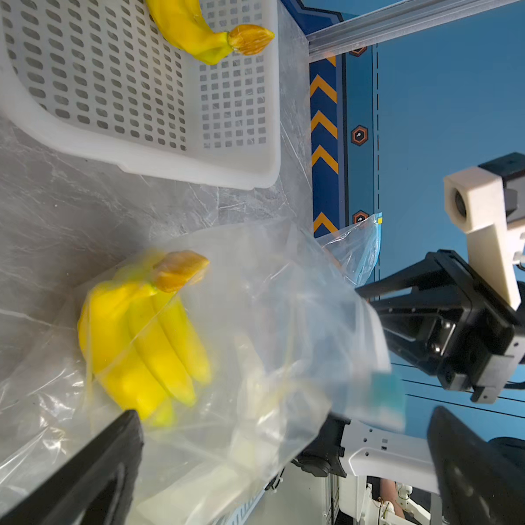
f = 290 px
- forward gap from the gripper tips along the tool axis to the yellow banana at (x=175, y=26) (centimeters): 29
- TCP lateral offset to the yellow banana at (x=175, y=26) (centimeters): 11 left
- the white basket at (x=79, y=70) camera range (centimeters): 24
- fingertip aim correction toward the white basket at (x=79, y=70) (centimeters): 17 left, 11 up
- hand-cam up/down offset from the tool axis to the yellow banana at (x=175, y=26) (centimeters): 15 up
